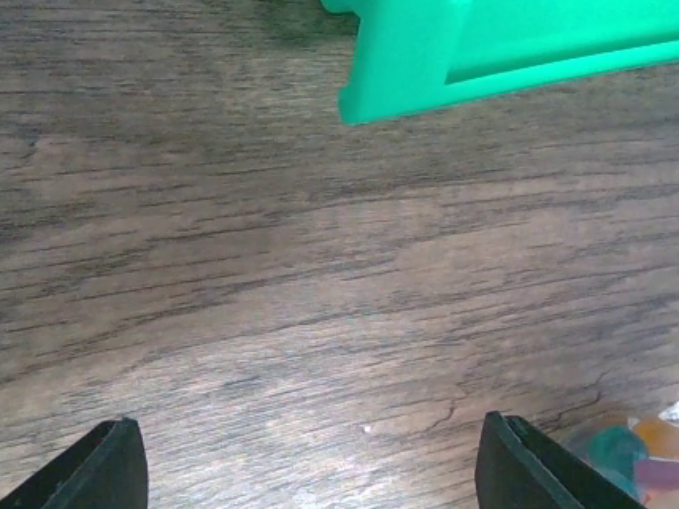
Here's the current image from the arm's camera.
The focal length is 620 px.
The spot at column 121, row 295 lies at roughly 123 mm from the camera.
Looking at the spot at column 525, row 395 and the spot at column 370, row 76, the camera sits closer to the spot at column 370, row 76.
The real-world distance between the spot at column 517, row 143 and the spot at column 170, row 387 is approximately 100 mm.
